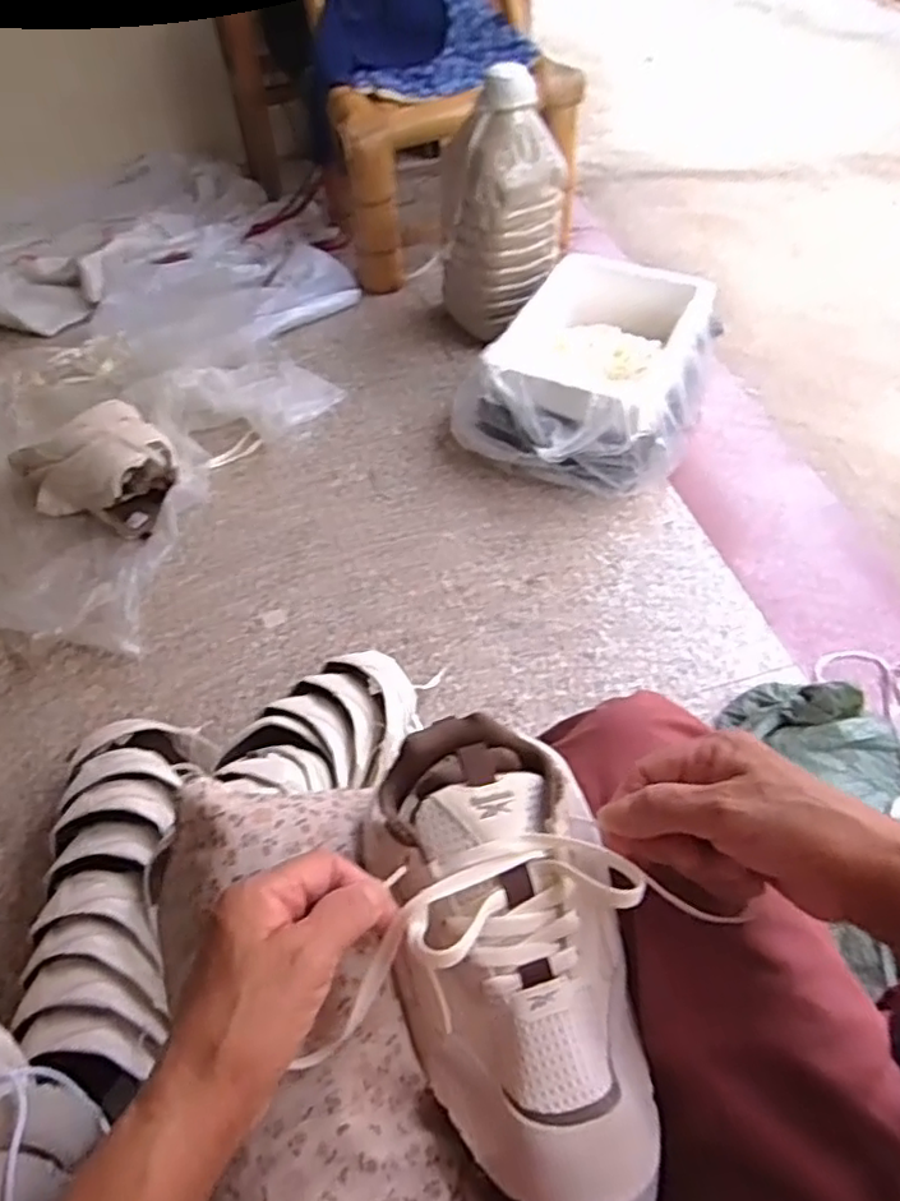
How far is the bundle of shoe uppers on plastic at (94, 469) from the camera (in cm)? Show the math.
Edges: (11, 468), (177, 468)
Actual size ≈ 25.2 cm
Size in pixels = 177 - 11 = 166 px
Focal length ≈ 760 px
Distance from the camera = focal length × actual size / size in pixels = 760 × 25.2 / 166 = 115.4 cm
